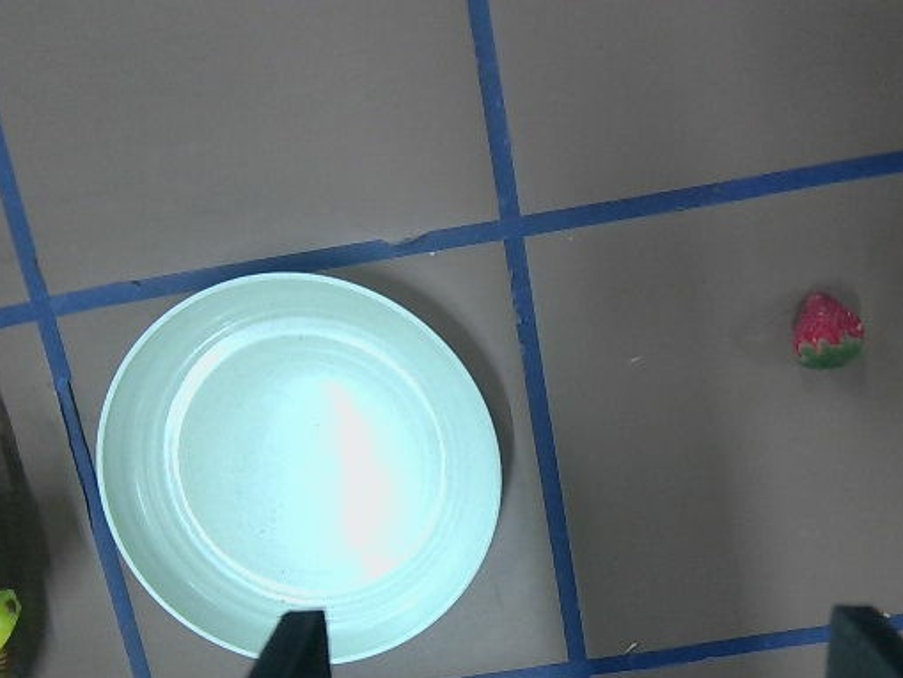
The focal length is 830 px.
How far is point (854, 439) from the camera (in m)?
0.424
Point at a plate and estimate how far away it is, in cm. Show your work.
Pixel: (300, 451)
Edges: (96, 453), (500, 479)
Apparent span = √((500 - 96)² + (479 - 453)²) = 405 px
Physical span ≈ 19.9 cm
Depth = focal length × physical span / apparent span = 830 × 19.9 / 405 = 40.8 cm
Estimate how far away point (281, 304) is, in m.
0.400
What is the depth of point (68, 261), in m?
0.410
